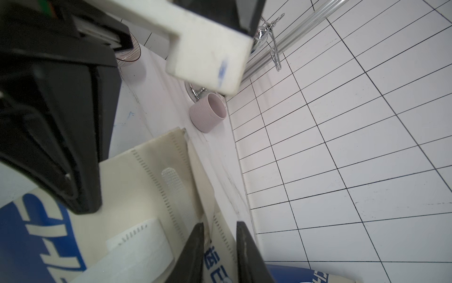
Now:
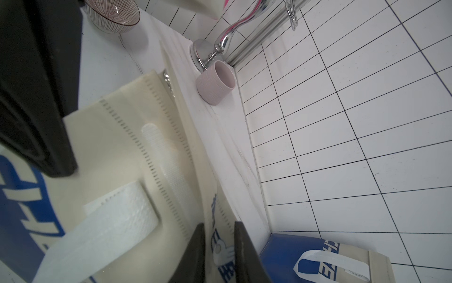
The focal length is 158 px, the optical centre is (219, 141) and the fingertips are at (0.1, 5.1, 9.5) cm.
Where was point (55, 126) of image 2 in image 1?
[93, 170]
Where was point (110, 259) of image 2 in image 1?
out of view
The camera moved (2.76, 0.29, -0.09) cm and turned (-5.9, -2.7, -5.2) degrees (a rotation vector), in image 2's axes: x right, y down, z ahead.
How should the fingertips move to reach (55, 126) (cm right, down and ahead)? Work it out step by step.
Match in image 1: (93, 170)
Lens distortion: small
Corrected for the turn = (93, 170) rotated by (5.9, 2.7, 5.2) degrees = (105, 142)
Shift in x = 105 - 55 = 50 px
Pixels from centre = 105 - 219 = -114 px
Depth = (focal length · move right - pixels from centre · move ahead) / shift = (158 · 2.76 - (-114) · (-0.09)) / 50 = (436.08 - 10.26) / 50 = 425.82 / 50 = 8.5 cm
Right of the camera = (x - centre x) · depth / focal length = (55 - 219) · 8.5 / 158 = -8.8 cm
Down from the camera = (y - centre y) · depth / focal length = (126 - 141) · 8.5 / 158 = -0.8 cm
From the fingertips = (right, down, depth) - fingertips = (-8.8, -0.8, 8.5) - (0.1, 5.1, 9.5) = (-8.9, -5.9, -1.0) cm
Between the fingers? no
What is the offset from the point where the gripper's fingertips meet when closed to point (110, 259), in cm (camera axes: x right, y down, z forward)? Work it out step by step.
Match in image 1: out of view, so can't triangulate
Depth ≈ 9.8 cm
Right of the camera ≈ -6.8 cm
Down from the camera ≈ 6.9 cm
From the fingertips = (right, down, depth) - fingertips = (-6.8, 6.9, 9.8) - (0.1, 5.1, 9.5) = (-6.9, 1.8, 0.3) cm
Between the fingers? no
